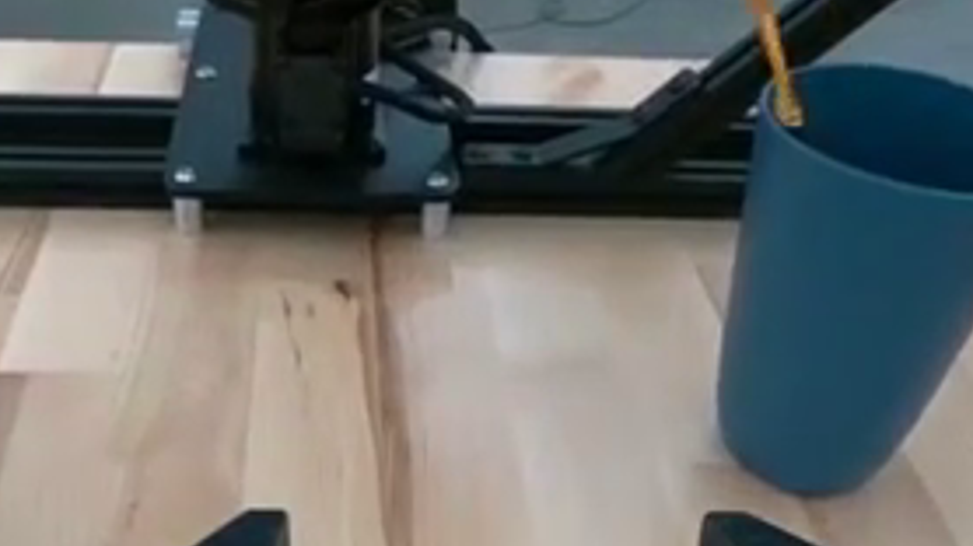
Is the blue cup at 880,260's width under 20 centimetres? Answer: Yes.
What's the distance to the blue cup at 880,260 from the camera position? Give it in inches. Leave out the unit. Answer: 12.2
